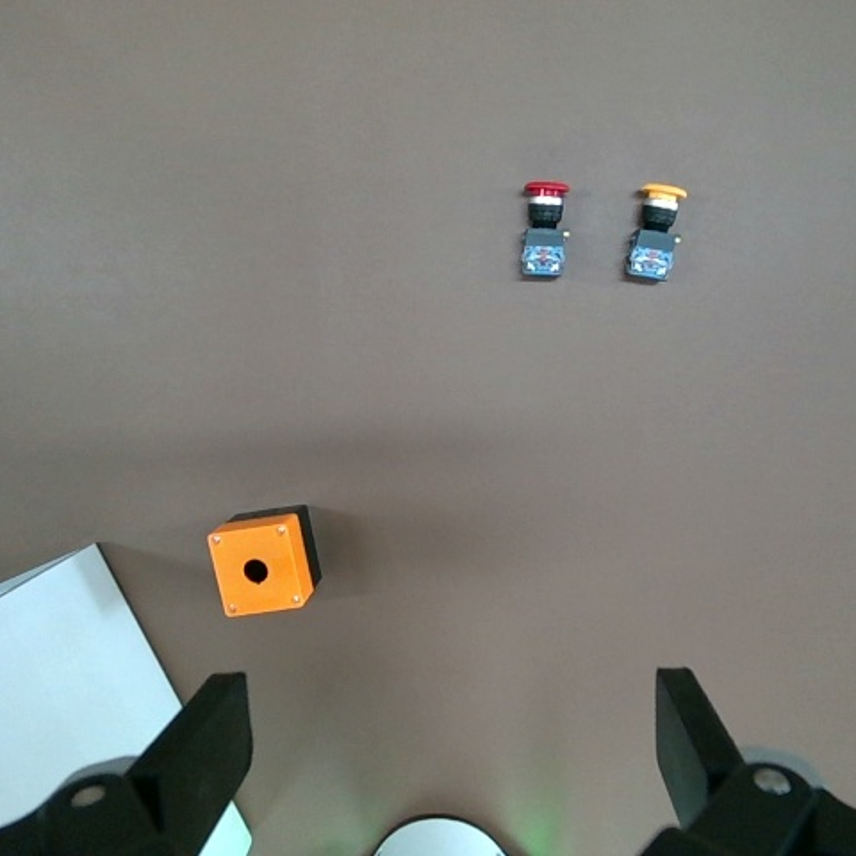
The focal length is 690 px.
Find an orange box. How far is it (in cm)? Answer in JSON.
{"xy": [263, 551], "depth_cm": 59.8}
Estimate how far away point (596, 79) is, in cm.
58.6
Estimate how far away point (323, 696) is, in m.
0.69
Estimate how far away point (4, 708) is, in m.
0.49
